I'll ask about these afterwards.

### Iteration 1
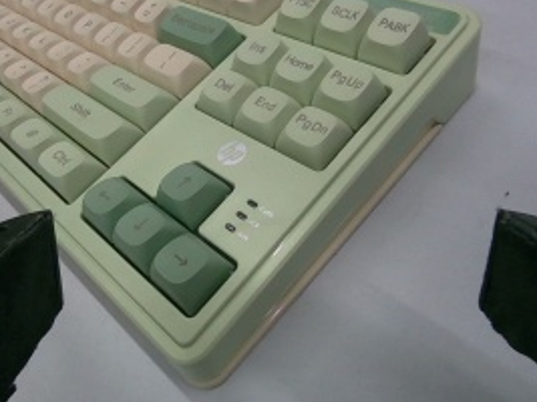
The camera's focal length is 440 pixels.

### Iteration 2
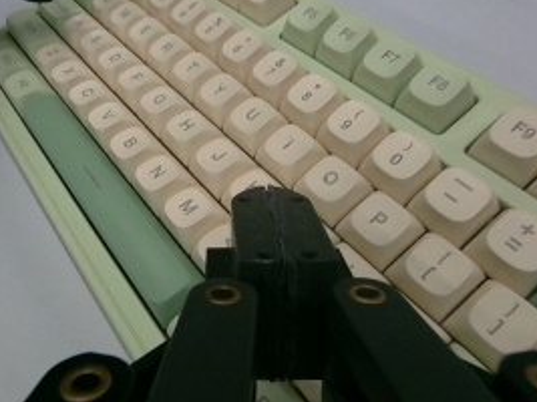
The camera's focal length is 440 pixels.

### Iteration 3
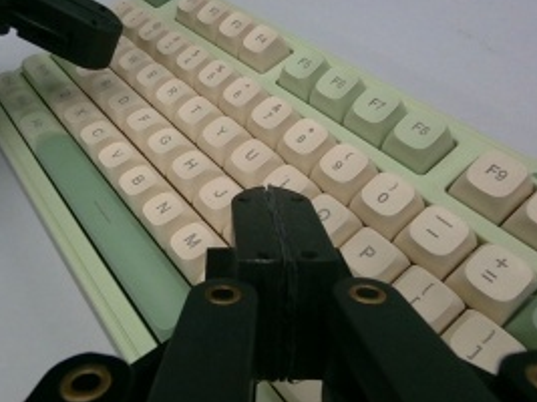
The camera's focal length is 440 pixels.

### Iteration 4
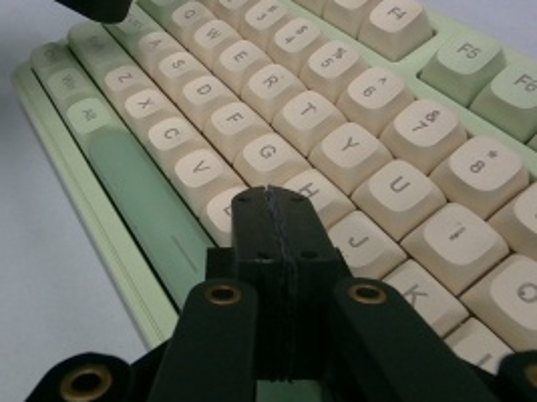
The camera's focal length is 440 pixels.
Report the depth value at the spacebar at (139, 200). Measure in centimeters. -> 13.0cm.
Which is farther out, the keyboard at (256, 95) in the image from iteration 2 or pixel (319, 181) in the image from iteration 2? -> The keyboard at (256, 95) in the image from iteration 2.
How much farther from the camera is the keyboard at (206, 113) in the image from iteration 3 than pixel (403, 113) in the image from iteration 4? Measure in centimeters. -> 5.3cm.
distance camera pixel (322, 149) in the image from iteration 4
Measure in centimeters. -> 12.9cm.
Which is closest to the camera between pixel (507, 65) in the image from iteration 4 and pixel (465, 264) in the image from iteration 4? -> Pixel (465, 264) in the image from iteration 4.
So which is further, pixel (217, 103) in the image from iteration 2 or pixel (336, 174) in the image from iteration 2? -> Pixel (217, 103) in the image from iteration 2.
